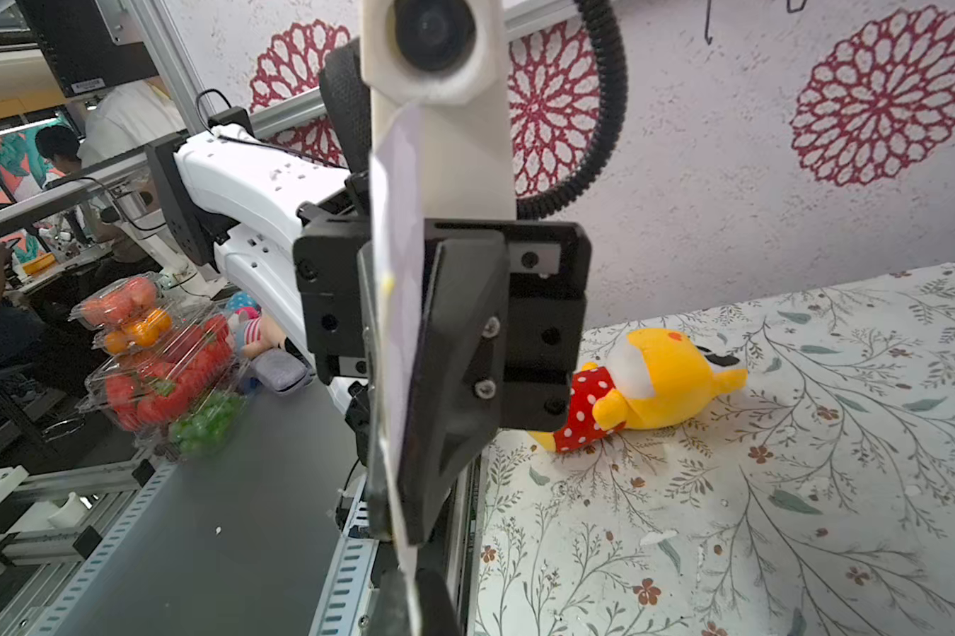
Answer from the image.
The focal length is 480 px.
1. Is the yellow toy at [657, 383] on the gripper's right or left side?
Right
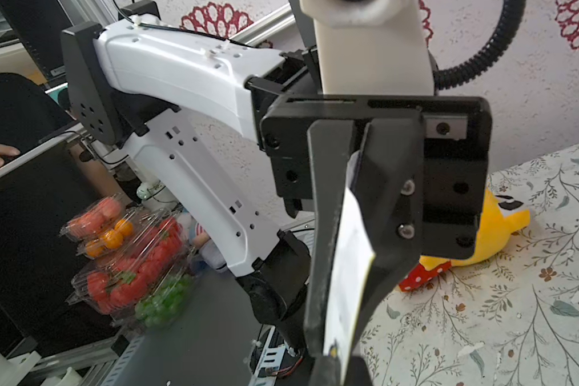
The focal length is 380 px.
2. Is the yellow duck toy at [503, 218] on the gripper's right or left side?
Right
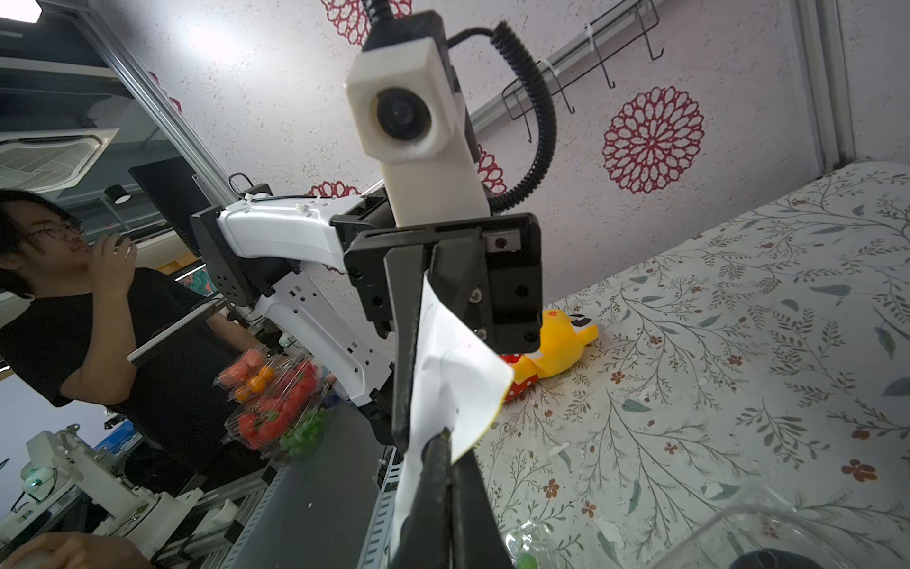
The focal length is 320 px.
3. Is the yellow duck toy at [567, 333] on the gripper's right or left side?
Right
